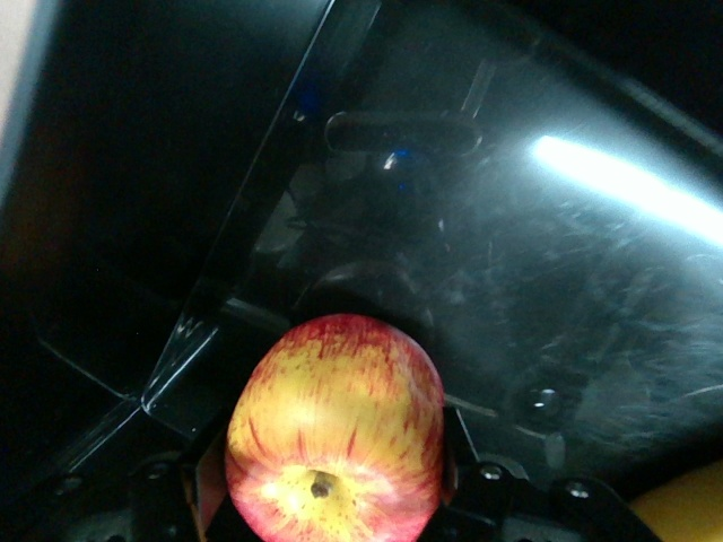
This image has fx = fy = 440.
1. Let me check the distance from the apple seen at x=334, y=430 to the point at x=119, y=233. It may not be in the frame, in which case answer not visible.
3.0 in
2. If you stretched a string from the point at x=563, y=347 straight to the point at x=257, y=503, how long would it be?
4.9 in
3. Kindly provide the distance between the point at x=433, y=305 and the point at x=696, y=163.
4.0 in
